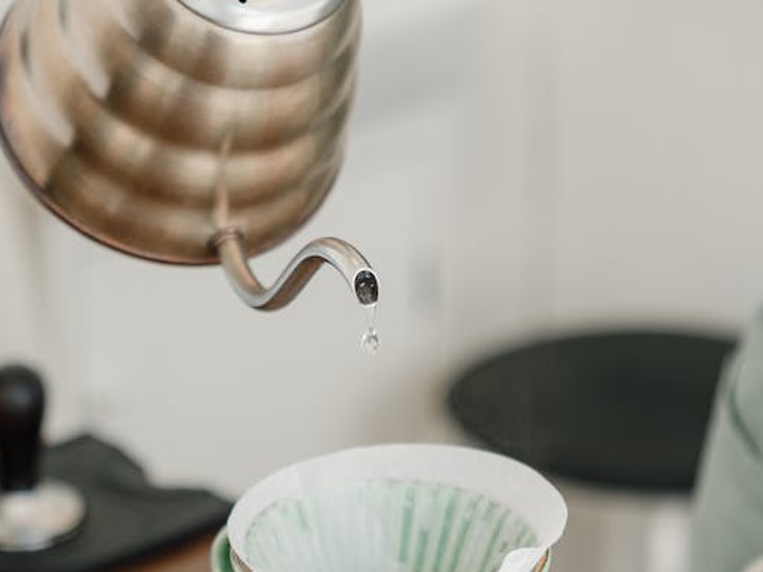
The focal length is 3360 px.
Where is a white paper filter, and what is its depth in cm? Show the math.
Pixel: (397, 528)
Opposite edges: (231, 538), (565, 522)
Size in pixels = sqrt((565 - 231)**2 + (538 - 522)**2) = 334 px
Actual size ~ 12.0 cm
Depth = focal length * actual size / size in pixels = 3360 * 12.0 / 334 = 120.7 cm
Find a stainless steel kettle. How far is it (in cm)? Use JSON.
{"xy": [194, 54], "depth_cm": 127.2}
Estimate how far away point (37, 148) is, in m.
1.353
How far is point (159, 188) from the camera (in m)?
1.329
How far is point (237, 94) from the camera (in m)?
1.287
